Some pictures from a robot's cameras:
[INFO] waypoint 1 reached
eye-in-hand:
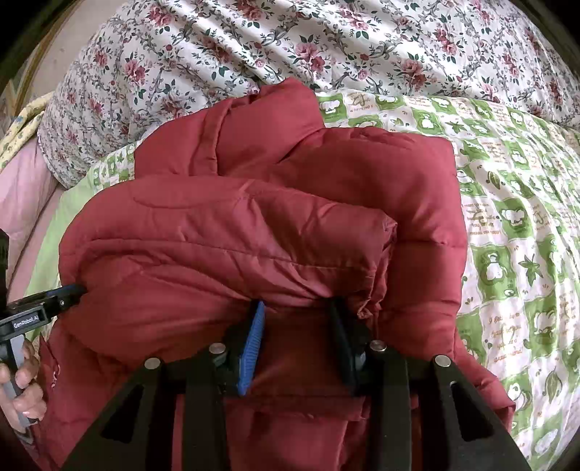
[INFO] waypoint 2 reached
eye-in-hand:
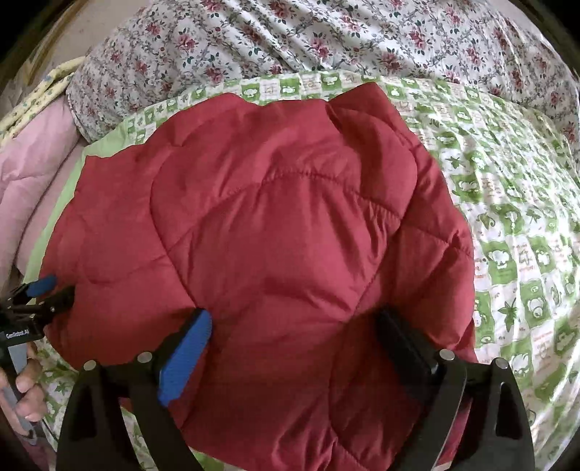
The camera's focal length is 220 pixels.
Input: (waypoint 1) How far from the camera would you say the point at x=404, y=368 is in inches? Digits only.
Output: 2.4
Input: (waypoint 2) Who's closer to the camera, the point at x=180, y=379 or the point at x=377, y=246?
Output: point at x=180, y=379
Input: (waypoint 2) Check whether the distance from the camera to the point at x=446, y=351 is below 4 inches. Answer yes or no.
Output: Yes
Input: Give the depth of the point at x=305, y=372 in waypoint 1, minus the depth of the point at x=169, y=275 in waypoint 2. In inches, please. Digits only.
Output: -0.8
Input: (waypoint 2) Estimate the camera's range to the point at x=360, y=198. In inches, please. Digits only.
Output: 4.3
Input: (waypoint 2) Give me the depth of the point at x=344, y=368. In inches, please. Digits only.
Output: 3.3
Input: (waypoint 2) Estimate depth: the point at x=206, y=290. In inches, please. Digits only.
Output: 4.0
